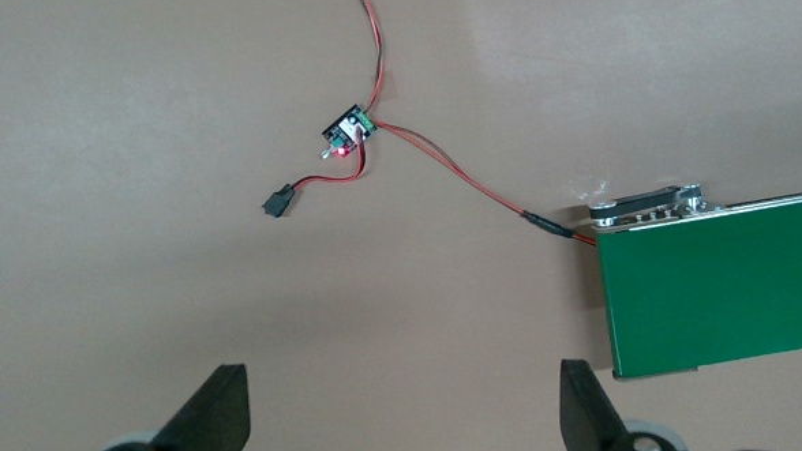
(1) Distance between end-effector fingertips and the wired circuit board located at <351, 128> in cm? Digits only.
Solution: 42
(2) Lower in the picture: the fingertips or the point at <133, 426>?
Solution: the point at <133, 426>
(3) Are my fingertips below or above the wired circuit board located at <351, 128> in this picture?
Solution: below
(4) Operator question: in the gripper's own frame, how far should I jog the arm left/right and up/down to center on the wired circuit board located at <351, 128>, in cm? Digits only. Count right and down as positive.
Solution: [-9, -8]
